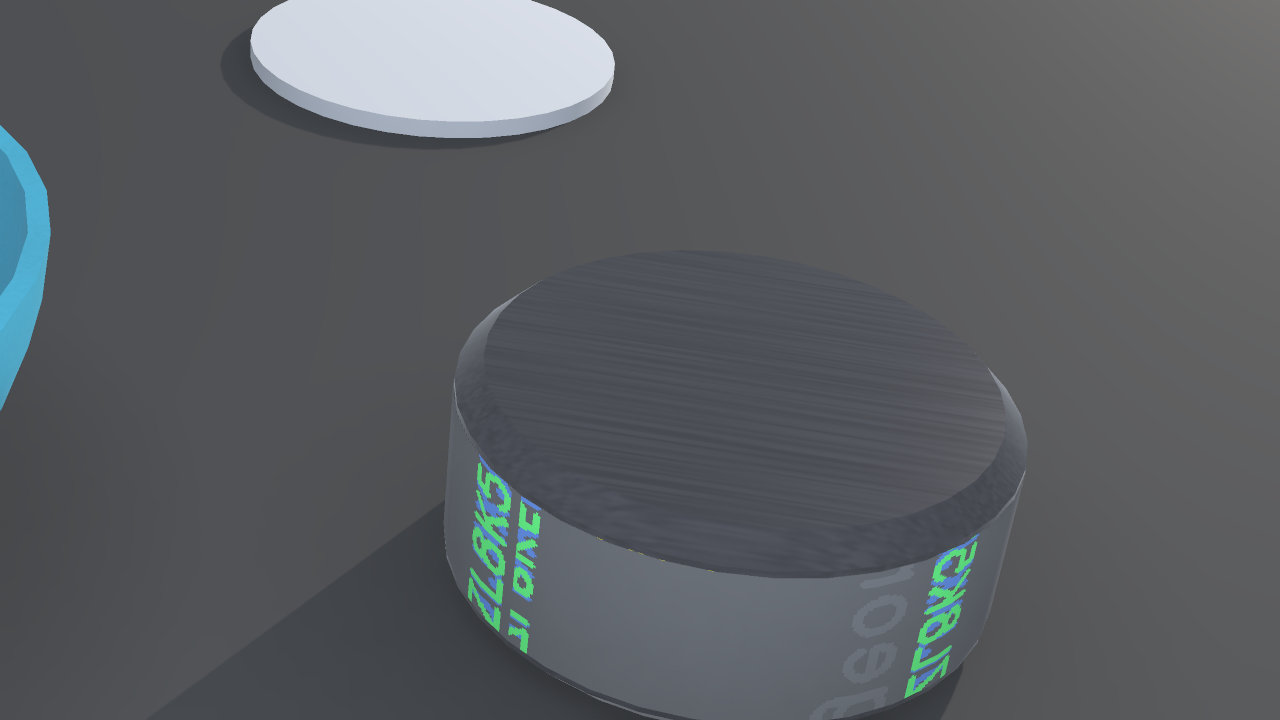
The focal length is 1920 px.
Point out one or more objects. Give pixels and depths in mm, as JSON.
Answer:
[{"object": "can", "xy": [729, 487], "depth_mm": 256}]

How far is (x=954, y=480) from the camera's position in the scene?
263mm

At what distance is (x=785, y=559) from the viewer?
9.77 inches

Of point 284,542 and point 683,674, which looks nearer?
point 683,674

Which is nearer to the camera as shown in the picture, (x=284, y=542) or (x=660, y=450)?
(x=660, y=450)

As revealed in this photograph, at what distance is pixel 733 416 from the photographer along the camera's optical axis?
271mm

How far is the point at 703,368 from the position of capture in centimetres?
28.2

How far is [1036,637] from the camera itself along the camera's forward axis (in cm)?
29.3

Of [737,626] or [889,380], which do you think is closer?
[737,626]

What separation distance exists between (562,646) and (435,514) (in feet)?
0.16

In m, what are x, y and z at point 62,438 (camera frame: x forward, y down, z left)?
(0.310, 0.013, 0.093)

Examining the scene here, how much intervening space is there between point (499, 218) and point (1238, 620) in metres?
0.17

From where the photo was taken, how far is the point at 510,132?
429mm

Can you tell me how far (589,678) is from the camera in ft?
0.86

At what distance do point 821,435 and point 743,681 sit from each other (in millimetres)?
37

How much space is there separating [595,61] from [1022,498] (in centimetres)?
18.3

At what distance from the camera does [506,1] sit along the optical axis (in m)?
0.49

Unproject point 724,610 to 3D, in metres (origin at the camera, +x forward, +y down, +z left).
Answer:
(0.251, 0.033, -0.011)
